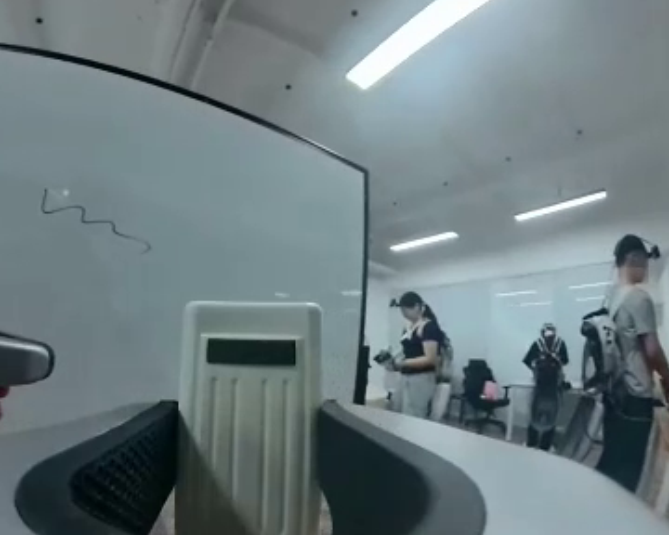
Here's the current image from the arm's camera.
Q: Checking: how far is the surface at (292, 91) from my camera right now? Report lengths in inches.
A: 102.7 in
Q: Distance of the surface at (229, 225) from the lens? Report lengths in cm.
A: 60.6 cm
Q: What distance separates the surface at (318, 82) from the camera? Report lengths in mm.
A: 2502 mm
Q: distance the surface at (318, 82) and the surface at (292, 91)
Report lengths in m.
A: 0.297 m
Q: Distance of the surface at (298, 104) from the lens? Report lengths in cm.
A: 279.5 cm
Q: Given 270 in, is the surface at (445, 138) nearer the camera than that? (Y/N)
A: Y
